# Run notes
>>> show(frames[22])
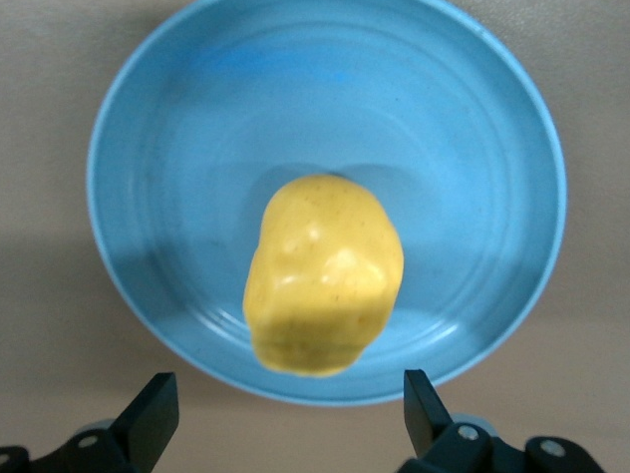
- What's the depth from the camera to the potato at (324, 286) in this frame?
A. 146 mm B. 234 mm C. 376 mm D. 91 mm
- A
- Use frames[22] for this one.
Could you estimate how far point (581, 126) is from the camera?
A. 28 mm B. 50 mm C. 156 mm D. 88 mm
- C
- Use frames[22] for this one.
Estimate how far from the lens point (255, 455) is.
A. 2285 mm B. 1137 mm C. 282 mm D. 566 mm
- C
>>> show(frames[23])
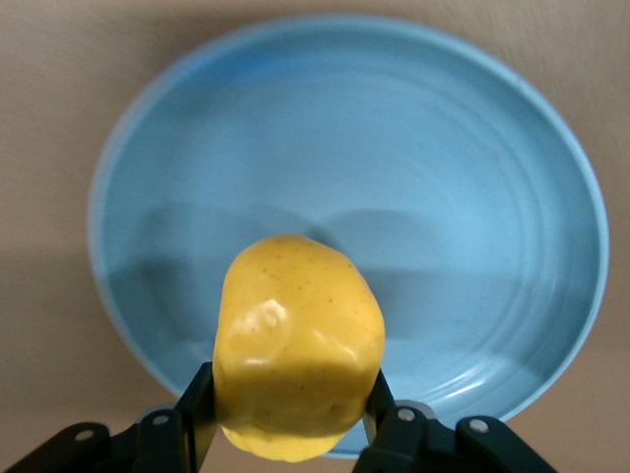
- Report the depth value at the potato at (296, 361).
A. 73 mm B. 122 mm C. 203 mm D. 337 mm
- B
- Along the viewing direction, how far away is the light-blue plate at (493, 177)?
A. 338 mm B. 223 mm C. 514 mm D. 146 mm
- D
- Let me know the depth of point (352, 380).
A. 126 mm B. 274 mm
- A
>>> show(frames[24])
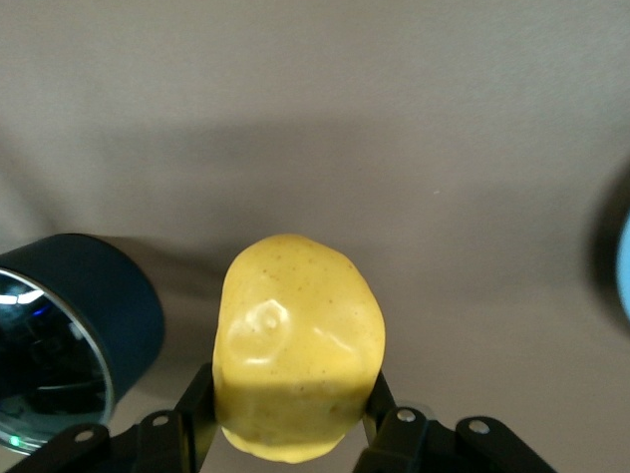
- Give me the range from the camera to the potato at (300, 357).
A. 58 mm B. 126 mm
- B
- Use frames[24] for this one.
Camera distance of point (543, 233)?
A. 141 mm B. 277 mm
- B
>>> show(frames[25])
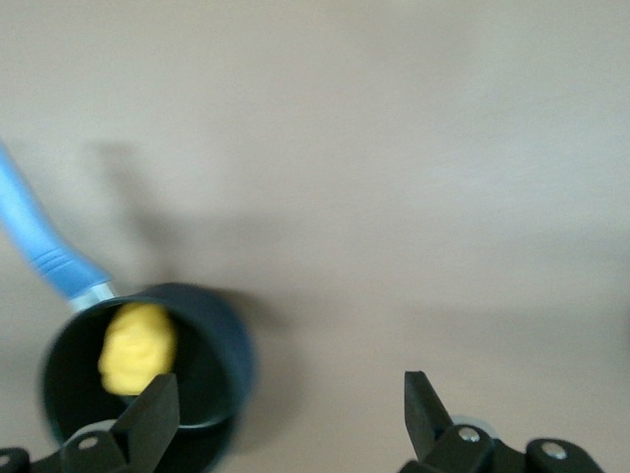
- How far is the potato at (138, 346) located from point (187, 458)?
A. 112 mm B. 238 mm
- A
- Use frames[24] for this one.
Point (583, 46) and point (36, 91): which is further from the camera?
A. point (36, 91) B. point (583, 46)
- A
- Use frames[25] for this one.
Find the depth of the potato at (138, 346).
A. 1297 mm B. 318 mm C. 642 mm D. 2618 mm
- B
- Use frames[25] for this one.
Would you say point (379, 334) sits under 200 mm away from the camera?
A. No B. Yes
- A
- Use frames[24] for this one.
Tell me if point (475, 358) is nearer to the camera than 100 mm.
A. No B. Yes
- A
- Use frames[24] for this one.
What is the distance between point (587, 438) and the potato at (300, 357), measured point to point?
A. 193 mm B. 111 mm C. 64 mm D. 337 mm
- D
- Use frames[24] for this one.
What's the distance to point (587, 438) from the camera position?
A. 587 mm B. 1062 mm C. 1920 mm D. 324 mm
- D
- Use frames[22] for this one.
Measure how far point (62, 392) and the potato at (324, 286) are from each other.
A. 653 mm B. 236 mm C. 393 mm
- B
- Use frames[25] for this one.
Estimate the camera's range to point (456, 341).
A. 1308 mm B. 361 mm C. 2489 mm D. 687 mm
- B
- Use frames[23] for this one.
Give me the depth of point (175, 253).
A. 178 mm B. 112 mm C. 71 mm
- A
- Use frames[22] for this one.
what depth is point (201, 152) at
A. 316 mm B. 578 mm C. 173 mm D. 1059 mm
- C
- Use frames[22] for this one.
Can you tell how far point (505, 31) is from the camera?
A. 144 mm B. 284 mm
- A
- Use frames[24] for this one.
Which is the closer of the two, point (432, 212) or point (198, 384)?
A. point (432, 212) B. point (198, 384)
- B
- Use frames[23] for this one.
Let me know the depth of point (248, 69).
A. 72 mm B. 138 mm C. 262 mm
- B
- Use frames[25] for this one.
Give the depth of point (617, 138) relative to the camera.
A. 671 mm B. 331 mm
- B
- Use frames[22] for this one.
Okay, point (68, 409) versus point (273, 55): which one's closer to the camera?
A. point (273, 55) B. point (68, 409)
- A
